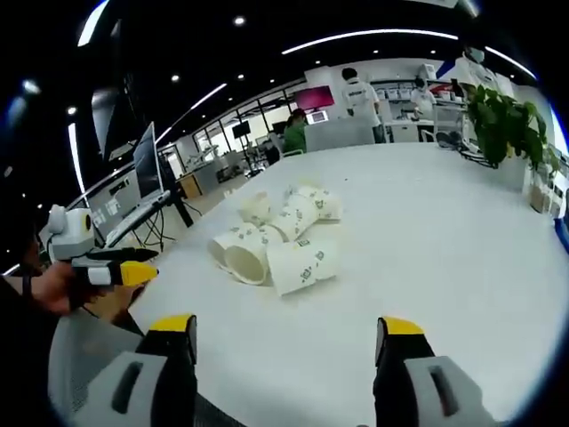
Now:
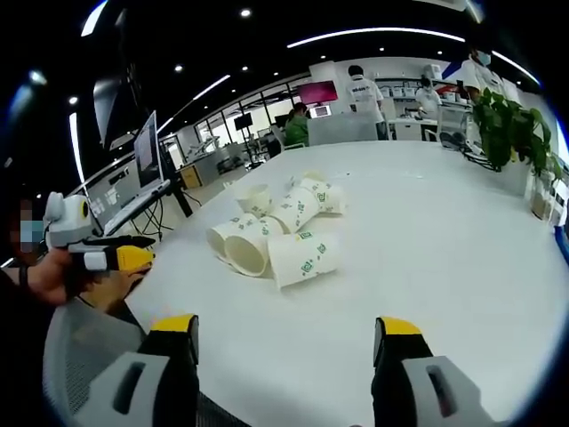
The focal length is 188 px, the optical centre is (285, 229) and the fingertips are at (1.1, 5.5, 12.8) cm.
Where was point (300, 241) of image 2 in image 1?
[299, 249]
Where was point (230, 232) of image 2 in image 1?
[231, 242]
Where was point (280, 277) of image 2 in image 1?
[280, 284]
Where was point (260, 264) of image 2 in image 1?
[260, 273]
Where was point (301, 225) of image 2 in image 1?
[300, 233]
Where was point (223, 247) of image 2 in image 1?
[224, 257]
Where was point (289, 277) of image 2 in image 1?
[289, 284]
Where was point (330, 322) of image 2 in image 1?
[330, 326]
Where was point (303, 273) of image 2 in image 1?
[302, 280]
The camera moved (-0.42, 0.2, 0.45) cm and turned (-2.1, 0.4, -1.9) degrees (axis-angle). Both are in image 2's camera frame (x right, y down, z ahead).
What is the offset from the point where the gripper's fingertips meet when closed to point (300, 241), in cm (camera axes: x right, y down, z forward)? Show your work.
Match in image 1: (299, 249)
Lens distortion: small
Corrected for the turn = (299, 249) rotated by (2.1, -0.4, 1.9) degrees = (297, 242)
Shift in x = 297 - 300 = -3 px, too small to triangulate
Estimated depth ~ 22.5 cm
Right of the camera = (x - centre x) * depth / focal length = (300 - 285) * 22.5 / 188 = 1.8 cm
Down from the camera = (y - centre y) * depth / focal length = (241 - 229) * 22.5 / 188 = 1.4 cm
From the fingertips = (right, down, depth) - fingertips = (1.8, 1.4, 22.5) - (1.1, 5.5, 12.8) = (0.7, -4.1, 9.7) cm
Between the fingers? no
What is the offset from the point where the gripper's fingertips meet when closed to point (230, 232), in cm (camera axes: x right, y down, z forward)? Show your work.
Match in image 1: (231, 242)
Lens distortion: small
Corrected for the turn = (231, 242) rotated by (2.1, -0.4, 1.9) degrees = (229, 233)
Shift in x = 229 - 230 = -1 px, too small to triangulate
Estimated depth ~ 30.4 cm
Right of the camera ~ -9.1 cm
Down from the camera ~ 0.6 cm
From the fingertips = (right, down, depth) - fingertips = (-9.1, 0.6, 30.4) - (1.1, 5.5, 12.8) = (-10.2, -4.9, 17.6) cm
Between the fingers? no
